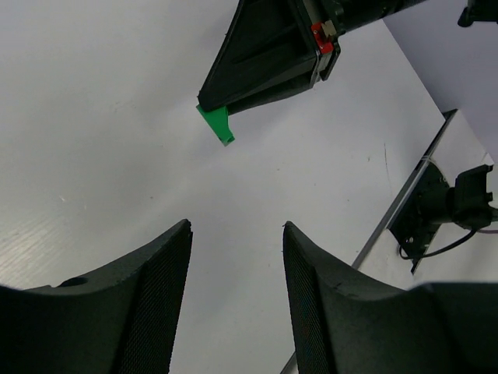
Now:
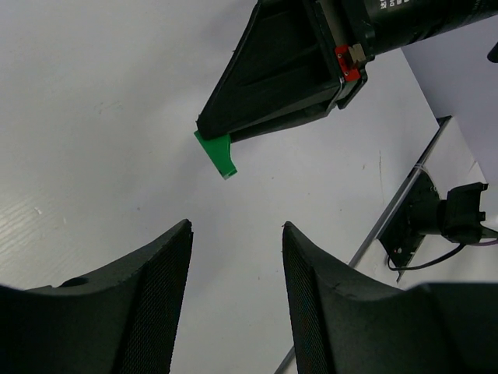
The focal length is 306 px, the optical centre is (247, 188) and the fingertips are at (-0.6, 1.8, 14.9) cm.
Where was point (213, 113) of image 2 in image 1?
[211, 88]
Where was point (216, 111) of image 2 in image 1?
[214, 86]
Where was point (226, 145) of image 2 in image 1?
[224, 116]
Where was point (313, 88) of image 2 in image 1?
[293, 60]
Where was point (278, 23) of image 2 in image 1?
[264, 5]
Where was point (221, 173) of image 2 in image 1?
[221, 140]
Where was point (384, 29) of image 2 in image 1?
[355, 6]
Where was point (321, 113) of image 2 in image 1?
[306, 85]
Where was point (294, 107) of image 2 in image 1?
[279, 78]
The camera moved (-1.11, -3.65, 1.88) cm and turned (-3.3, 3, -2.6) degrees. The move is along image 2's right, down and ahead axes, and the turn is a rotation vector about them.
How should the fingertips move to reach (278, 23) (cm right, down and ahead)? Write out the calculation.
Same point in image 1: (264, 5)
Lens distortion: small
Without the rotation = (264, 5) rotated by (3.3, -3, 2.6) degrees = (257, -19)
Disparity in y = -19 - 23 = -42 px
Pixels from centre = -19 - 188 = -207 px
Depth = (focal length * move down - pixels from centre * move ahead) / disparity = (306 * (-3.65) - (-207) * 1.88) / (-42) = (-1116.9 - (-389.16)) / (-42) = -727.74 / (-42) = 17.3 cm
Right of the camera = (x - centre x) * depth / focal length = (278 - 247) * 17.3 / 306 = 1.8 cm
Down from the camera = (y - centre y) * depth / focal length = (23 - 188) * 17.3 / 306 = -9.3 cm
From the fingertips = (right, down, depth) - fingertips = (1.8, -9.3, 17.3) - (-0.6, 1.8, 14.9) = (2.4, -11.1, 2.4) cm
Between the fingers? no
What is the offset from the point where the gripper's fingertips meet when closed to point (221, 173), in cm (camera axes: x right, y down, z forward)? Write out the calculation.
Same point in image 1: (221, 140)
Lens distortion: small
Without the rotation = (221, 140) rotated by (3.3, -3, 2.6) degrees = (207, 120)
Disparity in y = 120 - 173 = -53 px
Pixels from centre = 120 - 188 = -68 px
Depth = (focal length * move down - pixels from centre * move ahead) / disparity = (306 * (-3.65) - (-68) * 1.88) / (-53) = (-1116.9 - (-127.84)) / (-53) = -989.06 / (-53) = 18.7 cm
Right of the camera = (x - centre x) * depth / focal length = (221 - 247) * 18.7 / 306 = -1.6 cm
Down from the camera = (y - centre y) * depth / focal length = (173 - 188) * 18.7 / 306 = -0.9 cm
From the fingertips = (right, down, depth) - fingertips = (-1.6, -0.9, 18.7) - (-0.6, 1.8, 14.9) = (-1.0, -2.7, 3.8) cm
Between the fingers? no
